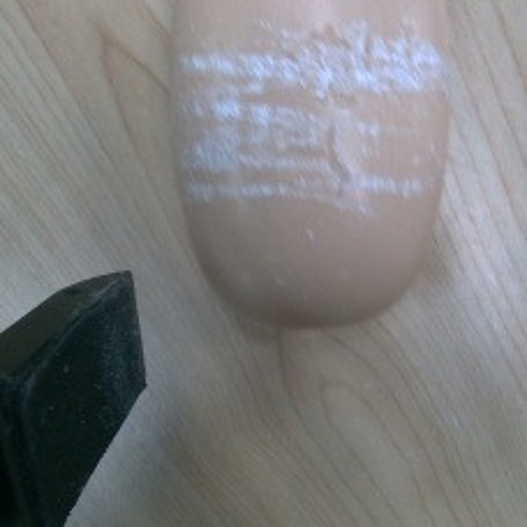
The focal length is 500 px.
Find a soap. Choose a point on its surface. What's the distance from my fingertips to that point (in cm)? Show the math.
Where the fingertips would meet: at (381, 306), depth ~ 11.2 cm
Soap: at (313, 112), depth ~ 9.2 cm
Forward = object depth - fingertip depth = 9.2 - 11.2 = -2.0 cm
Right of the fingertips ~ -1.4 cm
Down from the fingertips ~ -3.7 cm
Straight-line distance = sqrt(forward**2 + right**2 + down**2) = sqrt((-2.0)**2 + (-1.4)**2 + (-3.7)**2) = 4.4 cm
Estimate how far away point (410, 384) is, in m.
0.139
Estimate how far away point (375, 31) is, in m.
0.090
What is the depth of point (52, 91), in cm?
11.1
